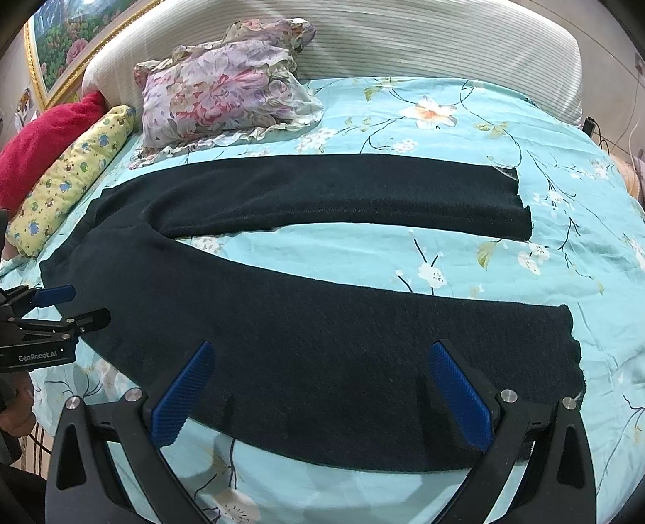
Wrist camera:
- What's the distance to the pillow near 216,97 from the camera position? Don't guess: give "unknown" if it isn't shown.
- 37.0 cm
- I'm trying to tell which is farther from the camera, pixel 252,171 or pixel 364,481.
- pixel 252,171
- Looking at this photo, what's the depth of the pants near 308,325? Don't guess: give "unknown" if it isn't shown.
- 16.7 cm
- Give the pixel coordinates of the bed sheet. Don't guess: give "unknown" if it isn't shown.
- 449,109
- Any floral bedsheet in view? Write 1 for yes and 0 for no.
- 1
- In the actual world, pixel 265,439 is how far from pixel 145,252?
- 24.6 cm
